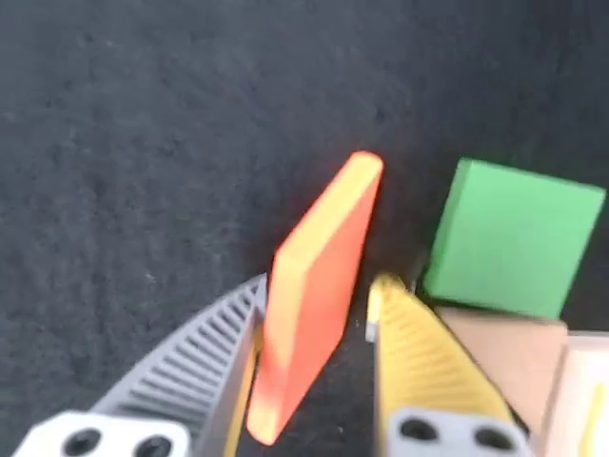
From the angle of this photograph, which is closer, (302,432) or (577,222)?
(577,222)

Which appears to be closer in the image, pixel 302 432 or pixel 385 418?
pixel 385 418

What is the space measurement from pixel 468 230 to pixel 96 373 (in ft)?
0.378

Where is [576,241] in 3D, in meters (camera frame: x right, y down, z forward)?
(0.066, 0.004, 0.102)

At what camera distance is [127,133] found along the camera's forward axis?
11.7cm

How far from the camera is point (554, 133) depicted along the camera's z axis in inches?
4.51

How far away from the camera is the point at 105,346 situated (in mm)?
131

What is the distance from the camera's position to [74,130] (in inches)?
4.60

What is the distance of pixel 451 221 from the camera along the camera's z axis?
0.352ft

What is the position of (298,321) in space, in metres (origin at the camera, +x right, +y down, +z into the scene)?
(0.001, 0.022, 0.097)

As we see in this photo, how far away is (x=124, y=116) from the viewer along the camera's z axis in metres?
0.116

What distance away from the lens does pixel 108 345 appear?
0.131 m

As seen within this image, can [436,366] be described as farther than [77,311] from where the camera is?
No

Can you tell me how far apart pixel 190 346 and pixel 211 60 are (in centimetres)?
7.1

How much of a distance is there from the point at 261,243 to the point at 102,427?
0.063 metres

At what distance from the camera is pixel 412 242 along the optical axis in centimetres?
12.4

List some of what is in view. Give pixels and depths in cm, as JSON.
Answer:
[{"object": "green square", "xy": [509, 238], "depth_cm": 10.4}, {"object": "tan triangle", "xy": [505, 353], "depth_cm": 11.1}]
